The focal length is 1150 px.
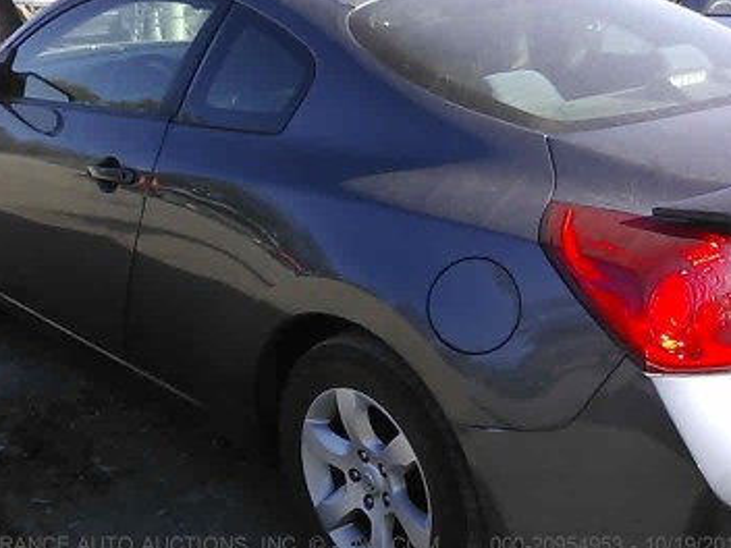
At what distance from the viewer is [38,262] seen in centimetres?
392

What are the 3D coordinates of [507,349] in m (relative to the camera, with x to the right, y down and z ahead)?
(0.29, 0.15, 2.32)

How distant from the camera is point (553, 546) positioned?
2.37m

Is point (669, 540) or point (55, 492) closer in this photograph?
point (669, 540)

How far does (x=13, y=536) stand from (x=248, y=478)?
0.69 metres

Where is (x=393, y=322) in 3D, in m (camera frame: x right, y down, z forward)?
(0.06, 0.11, 2.53)

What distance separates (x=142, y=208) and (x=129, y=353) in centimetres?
49

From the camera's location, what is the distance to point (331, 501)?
2.95 m

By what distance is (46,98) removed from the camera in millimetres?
3938

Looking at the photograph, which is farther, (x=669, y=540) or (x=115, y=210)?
(x=115, y=210)

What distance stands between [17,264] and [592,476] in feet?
8.10

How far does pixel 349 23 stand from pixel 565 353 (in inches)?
46.8

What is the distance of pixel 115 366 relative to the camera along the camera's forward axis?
368 centimetres

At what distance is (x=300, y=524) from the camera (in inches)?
122

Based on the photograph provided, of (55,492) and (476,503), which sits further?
(55,492)

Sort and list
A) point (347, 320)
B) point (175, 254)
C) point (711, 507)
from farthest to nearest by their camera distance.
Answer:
1. point (175, 254)
2. point (347, 320)
3. point (711, 507)

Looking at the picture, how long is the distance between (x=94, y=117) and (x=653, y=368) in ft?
6.98

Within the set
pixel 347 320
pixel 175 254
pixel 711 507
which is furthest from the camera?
pixel 175 254

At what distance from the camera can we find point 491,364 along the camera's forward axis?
7.70 feet

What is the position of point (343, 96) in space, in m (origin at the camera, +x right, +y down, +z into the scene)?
(-0.05, -0.44, 2.85)

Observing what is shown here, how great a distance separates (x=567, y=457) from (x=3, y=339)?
10.0 ft

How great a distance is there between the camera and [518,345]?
90.7 inches

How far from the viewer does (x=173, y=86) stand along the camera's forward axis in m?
3.37
